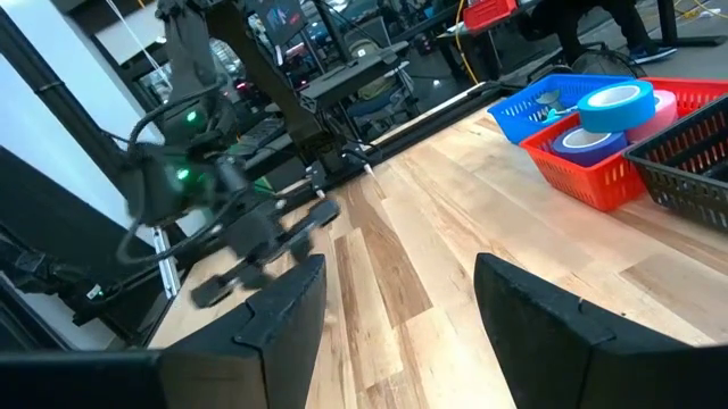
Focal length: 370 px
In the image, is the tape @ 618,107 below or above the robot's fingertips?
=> In the image, the tape @ 618,107 is above the robot's fingertips.
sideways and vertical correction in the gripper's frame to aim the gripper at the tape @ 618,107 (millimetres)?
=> Move the gripper 212 mm right and 23 mm up.
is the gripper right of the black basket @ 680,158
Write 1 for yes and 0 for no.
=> 0
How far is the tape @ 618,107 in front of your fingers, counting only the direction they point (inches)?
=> The tape @ 618,107 is 9.5 in ahead.
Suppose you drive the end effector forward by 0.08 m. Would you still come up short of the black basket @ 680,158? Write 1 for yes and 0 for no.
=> 1
